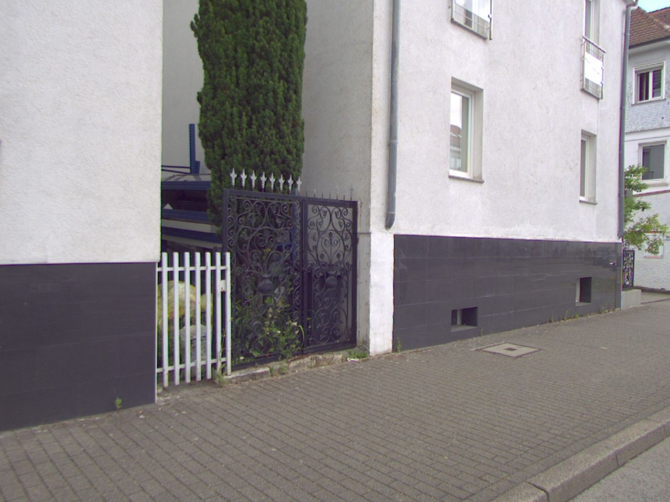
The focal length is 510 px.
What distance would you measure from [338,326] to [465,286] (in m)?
2.18

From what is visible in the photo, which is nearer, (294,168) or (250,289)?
(250,289)

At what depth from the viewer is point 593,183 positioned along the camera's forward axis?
443 inches

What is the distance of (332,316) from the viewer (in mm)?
6179

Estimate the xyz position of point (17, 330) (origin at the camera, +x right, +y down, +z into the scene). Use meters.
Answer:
(-2.25, 0.54, 3.58)

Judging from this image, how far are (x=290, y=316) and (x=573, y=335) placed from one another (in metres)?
4.97

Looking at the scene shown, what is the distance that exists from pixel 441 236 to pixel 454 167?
4.86ft

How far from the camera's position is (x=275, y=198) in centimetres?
555

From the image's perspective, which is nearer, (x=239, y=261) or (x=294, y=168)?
(x=239, y=261)

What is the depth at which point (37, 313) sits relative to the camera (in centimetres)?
369

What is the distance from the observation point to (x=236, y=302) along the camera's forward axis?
218 inches

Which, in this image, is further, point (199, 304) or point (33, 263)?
point (199, 304)

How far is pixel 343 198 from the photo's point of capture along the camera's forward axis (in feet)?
21.8

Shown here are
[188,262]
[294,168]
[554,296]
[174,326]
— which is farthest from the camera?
[554,296]

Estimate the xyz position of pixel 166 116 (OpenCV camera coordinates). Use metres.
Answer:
(-1.41, -1.08, 4.24)

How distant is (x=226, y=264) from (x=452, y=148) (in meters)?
4.14

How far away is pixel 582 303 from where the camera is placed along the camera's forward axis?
10717 mm

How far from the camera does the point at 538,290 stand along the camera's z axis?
926 centimetres

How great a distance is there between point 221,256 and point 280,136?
1.54 m

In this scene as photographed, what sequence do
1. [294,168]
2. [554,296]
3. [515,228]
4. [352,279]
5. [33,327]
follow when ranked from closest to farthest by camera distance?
[33,327] < [352,279] < [294,168] < [515,228] < [554,296]

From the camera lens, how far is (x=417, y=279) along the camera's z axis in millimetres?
6860

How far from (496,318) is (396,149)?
3.48 metres

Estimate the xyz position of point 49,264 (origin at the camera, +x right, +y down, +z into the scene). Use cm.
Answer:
(-211, 10, 374)
